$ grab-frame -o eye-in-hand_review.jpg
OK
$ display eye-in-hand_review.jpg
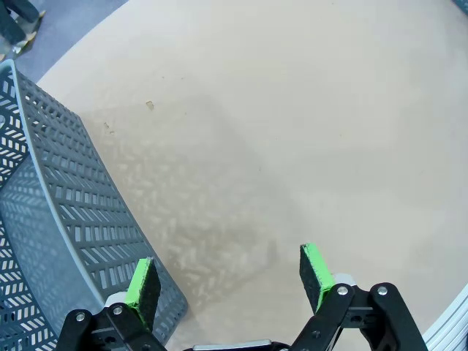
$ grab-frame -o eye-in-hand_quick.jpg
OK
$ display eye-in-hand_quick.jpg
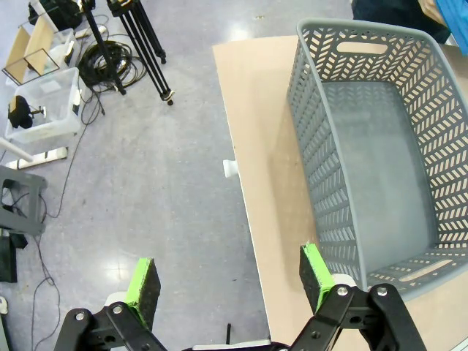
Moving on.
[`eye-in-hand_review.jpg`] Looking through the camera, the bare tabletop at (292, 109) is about 26 centimeters away.
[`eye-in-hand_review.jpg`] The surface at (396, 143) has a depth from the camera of 24 centimeters.
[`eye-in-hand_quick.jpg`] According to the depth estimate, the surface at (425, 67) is 29 centimeters from the camera.
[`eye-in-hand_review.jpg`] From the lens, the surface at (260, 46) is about 28 centimeters away.
